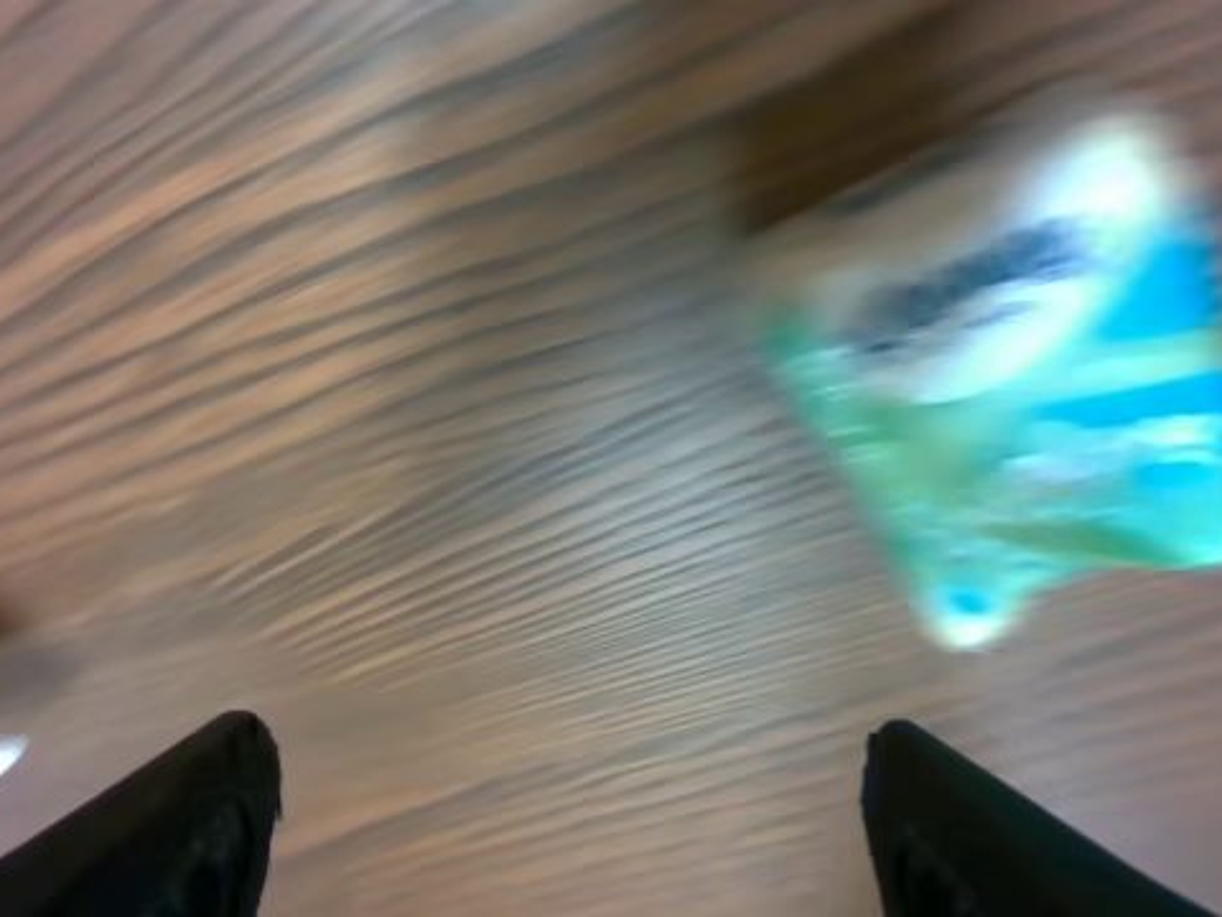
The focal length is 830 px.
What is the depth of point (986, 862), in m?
0.07
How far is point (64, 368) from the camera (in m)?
0.16
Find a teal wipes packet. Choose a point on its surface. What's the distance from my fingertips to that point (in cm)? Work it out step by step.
Where the fingertips would meet: pixel (573, 759), depth ≈ 9.5 cm
Teal wipes packet: pixel (1004, 347), depth ≈ 10.5 cm
Ahead = object depth − fingertip depth = 10.5 − 9.5 = 1.0 cm
Right of the fingertips ≈ 5.5 cm
Down from the fingertips ≈ -4.9 cm
Total distance = √(ahead² + right² + down²) = √(1.0² + 5.5² + (-4.9)²) = 7.4 cm
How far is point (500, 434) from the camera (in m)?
0.15
